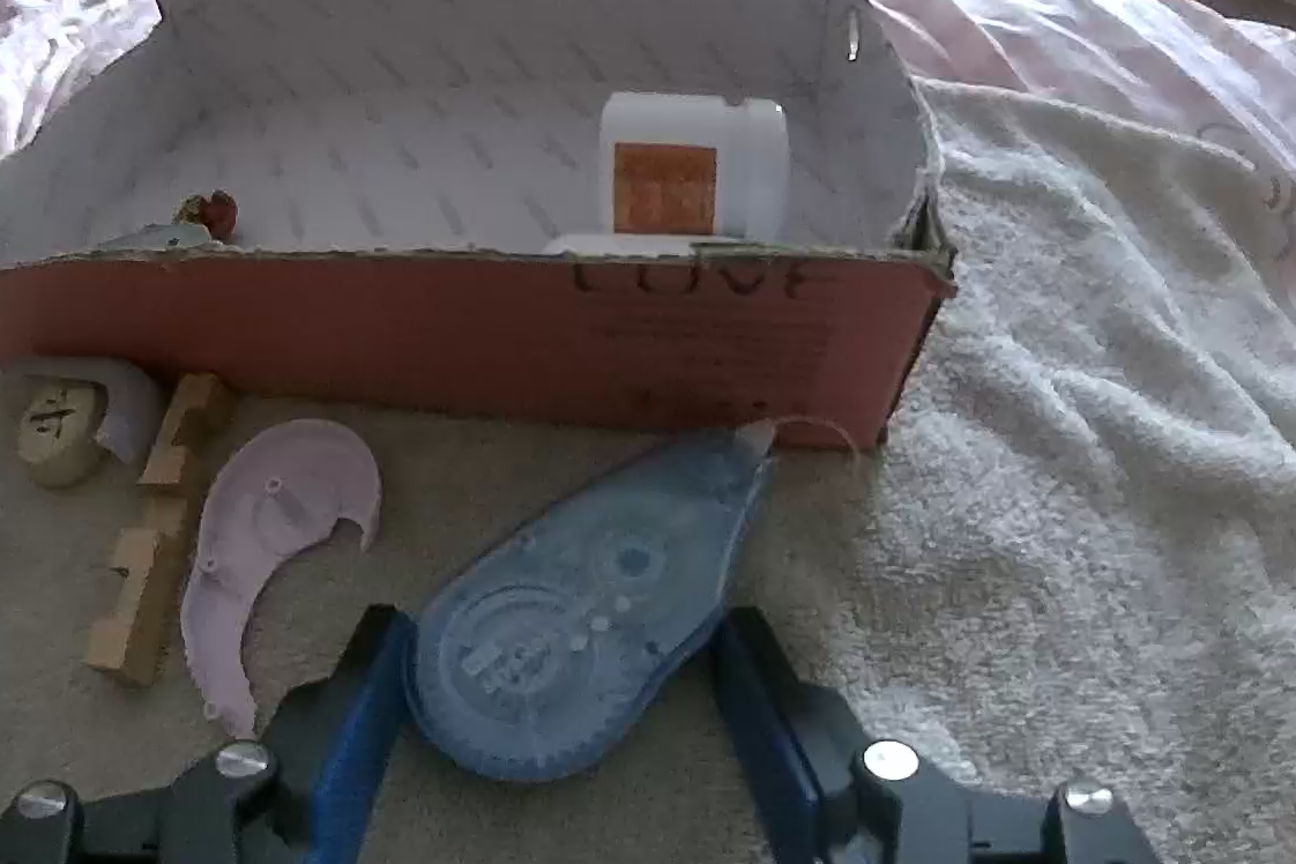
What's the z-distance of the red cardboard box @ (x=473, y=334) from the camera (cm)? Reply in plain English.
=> From the viewpoint of this photo, the red cardboard box @ (x=473, y=334) is 13.0cm away.
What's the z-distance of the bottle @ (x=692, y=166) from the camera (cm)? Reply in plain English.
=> From the viewpoint of this photo, the bottle @ (x=692, y=166) is 14.8cm away.
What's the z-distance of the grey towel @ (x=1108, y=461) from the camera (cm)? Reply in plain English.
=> From the viewpoint of this photo, the grey towel @ (x=1108, y=461) is 13.1cm away.
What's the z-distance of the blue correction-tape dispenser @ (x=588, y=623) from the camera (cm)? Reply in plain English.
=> From the viewpoint of this photo, the blue correction-tape dispenser @ (x=588, y=623) is 10.8cm away.
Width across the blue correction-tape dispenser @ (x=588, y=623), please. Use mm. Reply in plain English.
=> From the image, the width of the blue correction-tape dispenser @ (x=588, y=623) is estimated at 35mm.
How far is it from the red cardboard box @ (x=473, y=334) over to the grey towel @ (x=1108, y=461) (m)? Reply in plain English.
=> The 3D distance between the red cardboard box @ (x=473, y=334) and the grey towel @ (x=1108, y=461) comes to 0.149m.
